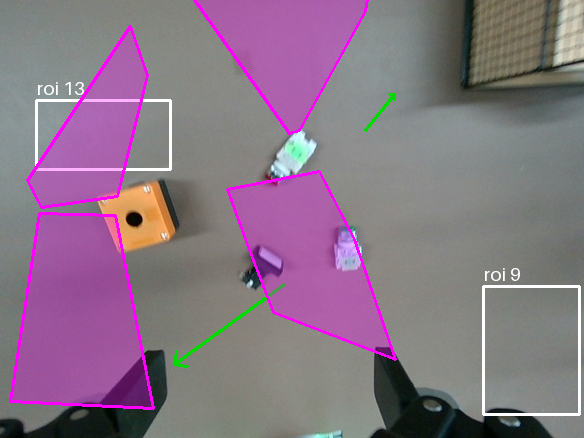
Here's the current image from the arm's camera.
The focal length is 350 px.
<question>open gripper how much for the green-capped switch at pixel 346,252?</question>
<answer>about 4 centimetres</answer>
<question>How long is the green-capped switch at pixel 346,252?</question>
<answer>about 7 centimetres</answer>
